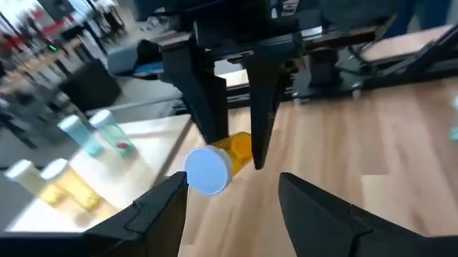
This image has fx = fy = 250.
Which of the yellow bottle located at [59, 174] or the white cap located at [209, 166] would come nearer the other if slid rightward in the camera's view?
the yellow bottle
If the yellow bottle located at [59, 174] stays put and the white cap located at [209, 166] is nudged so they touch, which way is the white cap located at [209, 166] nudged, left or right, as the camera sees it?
left
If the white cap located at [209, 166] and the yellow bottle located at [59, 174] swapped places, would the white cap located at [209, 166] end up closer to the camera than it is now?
no
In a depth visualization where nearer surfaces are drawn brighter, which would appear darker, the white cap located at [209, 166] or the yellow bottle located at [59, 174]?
the yellow bottle
